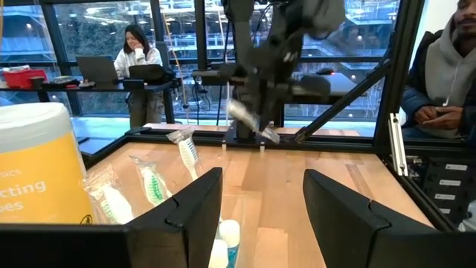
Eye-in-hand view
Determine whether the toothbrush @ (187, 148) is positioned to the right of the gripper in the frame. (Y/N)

N

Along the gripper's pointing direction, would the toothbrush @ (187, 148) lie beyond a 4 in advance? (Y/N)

Y

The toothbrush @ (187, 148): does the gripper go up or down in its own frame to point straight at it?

down

